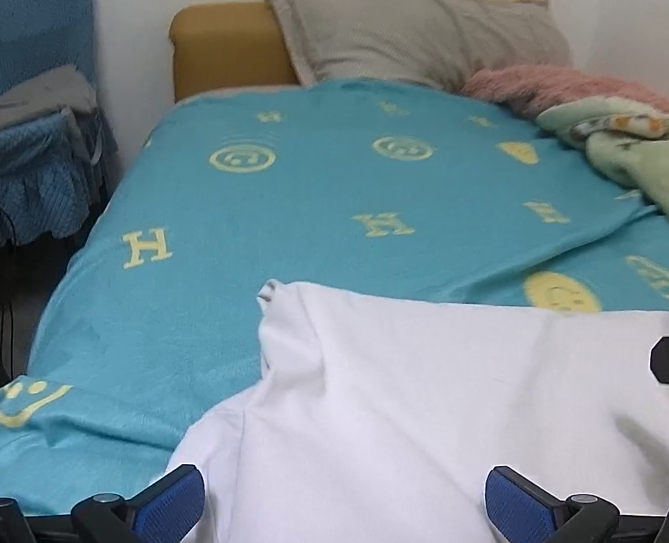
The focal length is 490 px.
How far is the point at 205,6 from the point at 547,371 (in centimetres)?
107.4

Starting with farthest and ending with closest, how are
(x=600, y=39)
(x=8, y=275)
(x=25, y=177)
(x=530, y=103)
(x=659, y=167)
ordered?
(x=600, y=39), (x=8, y=275), (x=530, y=103), (x=25, y=177), (x=659, y=167)

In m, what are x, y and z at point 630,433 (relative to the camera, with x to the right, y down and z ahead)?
(0.134, 0.068, 0.181)

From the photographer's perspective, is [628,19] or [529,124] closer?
[529,124]

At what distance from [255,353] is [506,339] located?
0.138 meters

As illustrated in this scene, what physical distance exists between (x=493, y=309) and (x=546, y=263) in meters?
0.167

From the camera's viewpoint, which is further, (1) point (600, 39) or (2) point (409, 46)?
(1) point (600, 39)

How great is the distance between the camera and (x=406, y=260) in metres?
0.373

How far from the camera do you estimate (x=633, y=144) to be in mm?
599

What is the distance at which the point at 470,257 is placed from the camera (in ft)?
1.259

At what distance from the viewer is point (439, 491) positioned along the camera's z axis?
0.491 ft

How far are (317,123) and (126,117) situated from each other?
68.0cm

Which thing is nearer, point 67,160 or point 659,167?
point 659,167

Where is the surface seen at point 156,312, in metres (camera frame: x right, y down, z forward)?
(-0.118, 0.024, 0.308)

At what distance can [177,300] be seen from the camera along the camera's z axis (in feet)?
1.047

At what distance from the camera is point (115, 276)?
35.1cm

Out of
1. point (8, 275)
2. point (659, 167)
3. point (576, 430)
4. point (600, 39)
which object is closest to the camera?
point (576, 430)

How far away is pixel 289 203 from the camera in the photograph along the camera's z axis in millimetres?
451

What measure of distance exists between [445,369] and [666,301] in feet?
1.087

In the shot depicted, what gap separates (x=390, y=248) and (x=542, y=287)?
124 mm

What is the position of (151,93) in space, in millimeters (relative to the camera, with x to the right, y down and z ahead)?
(-443, -453, 1084)

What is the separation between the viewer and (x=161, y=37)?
1.017 meters

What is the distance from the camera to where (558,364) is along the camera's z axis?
8.61 inches
